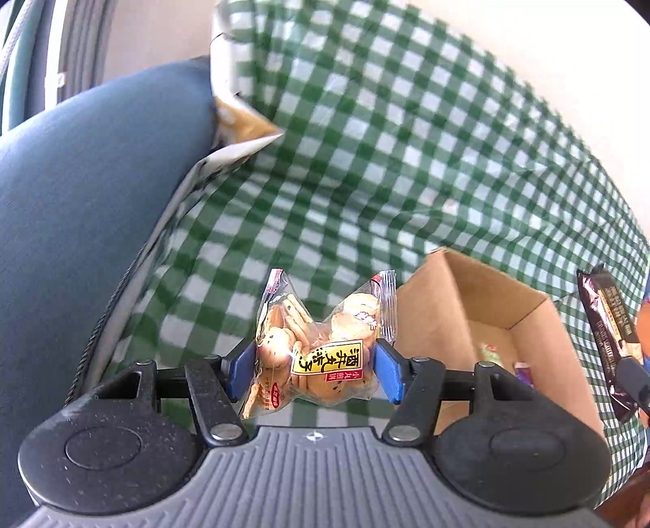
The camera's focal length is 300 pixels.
**Question:** Range to the spot at pixel column 231, row 55, in centimetres?
**Answer:** approximately 35.1 centimetres

**Question:** What is the distance between the camera and the spot at pixel column 388, row 70, in centimetres?
**Answer:** approximately 43.3 centimetres

**Question:** Based on this photo, what's the distance between the spot at pixel column 84, row 263 and the spot at pixel column 158, row 336, in centimetres?
**Answer:** approximately 11.4 centimetres

**Question:** Relative to the camera, is the spot at pixel column 84, row 263 nearer than the spot at pixel column 158, row 336? Yes or no?
**Answer:** yes

